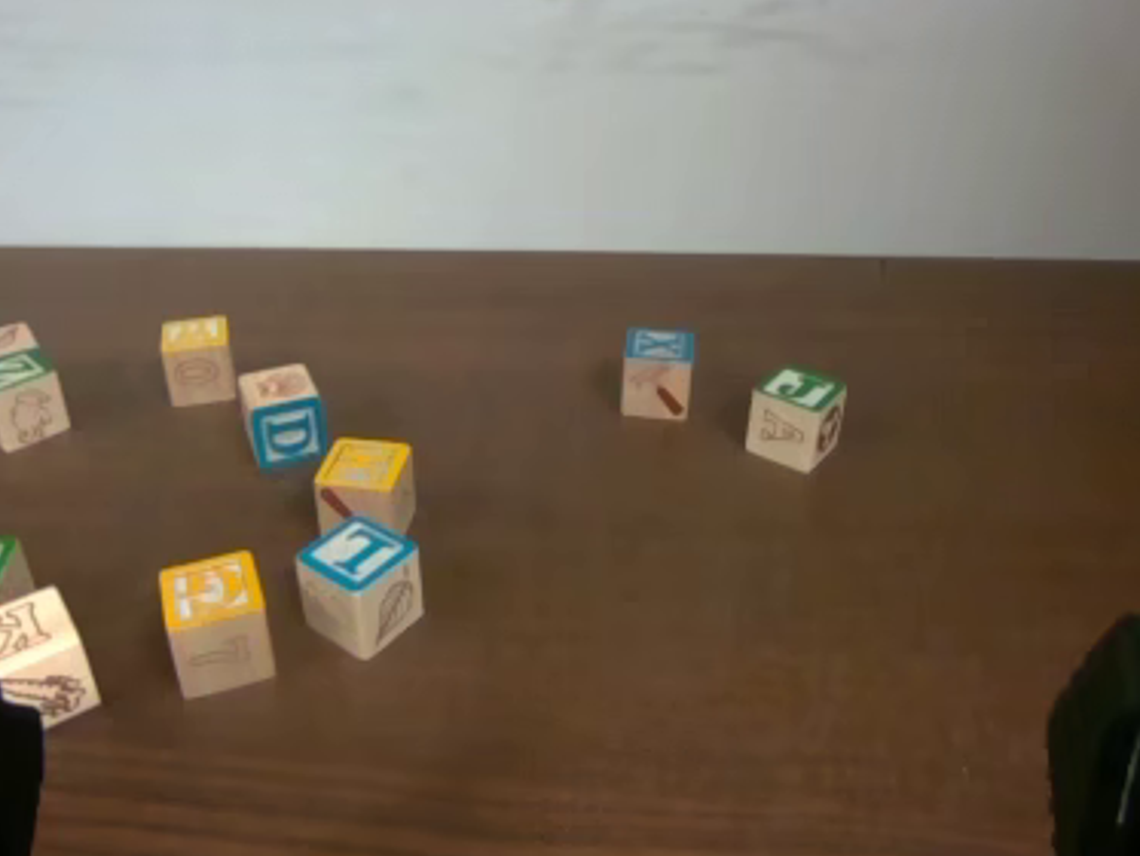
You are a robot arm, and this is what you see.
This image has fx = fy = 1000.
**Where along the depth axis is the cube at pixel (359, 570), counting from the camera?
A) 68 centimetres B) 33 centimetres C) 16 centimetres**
B) 33 centimetres

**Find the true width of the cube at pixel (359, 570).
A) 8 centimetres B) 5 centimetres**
B) 5 centimetres

